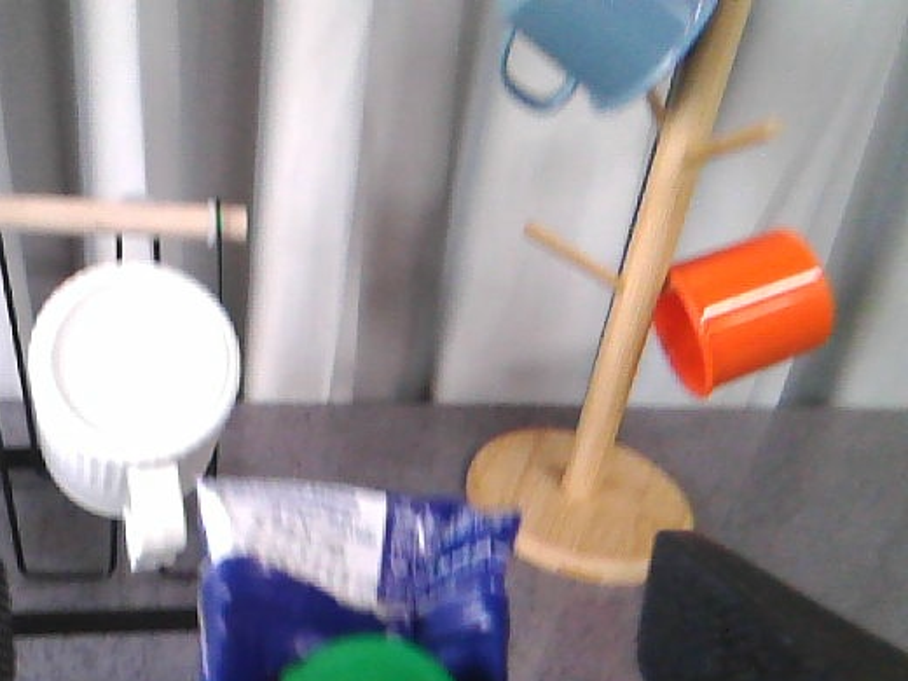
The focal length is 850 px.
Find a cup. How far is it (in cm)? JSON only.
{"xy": [133, 358], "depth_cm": 31.2}
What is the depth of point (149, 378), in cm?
31.1
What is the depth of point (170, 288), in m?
0.319
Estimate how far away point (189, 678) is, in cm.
37.1
